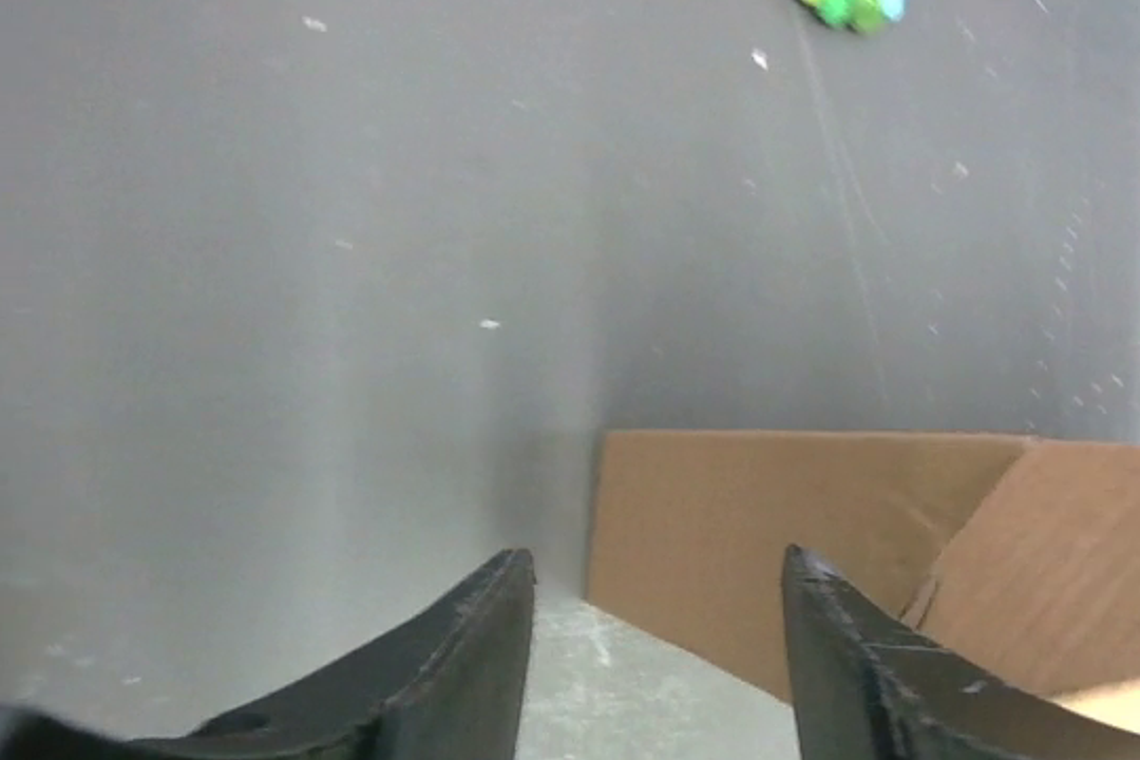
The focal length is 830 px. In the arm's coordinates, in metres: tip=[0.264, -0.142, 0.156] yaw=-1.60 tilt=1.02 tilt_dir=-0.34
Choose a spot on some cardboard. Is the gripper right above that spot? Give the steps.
Cardboard: pixel (1073, 566)
Where the gripper would land: (467, 550)
Error right in the picture ≈ 0.029 m
Error up in the picture ≈ 0.003 m
Picture right, in the arm's axes = (cos(yaw), sin(yaw)) = (cos(-1.60), sin(-1.60)) = (-0.029, -1.000)
Picture up, in the arm's axes = (-sin(yaw), cos(yaw)) = (1.000, -0.029)
Move = error right × picture right + error up × picture up = 0.029 × (-0.029, -1.000) + 0.003 × (1.000, -0.029) = (0.002, -0.029) m
Target = tip + move = (0.264, -0.142) + (0.002, -0.029) = (0.266, -0.171) m
Distance to move = √(0.002² + (-0.029)²) = 0.029 m
Lined up (within 0.02 m)? 0.029 ≥ 0.02, so no
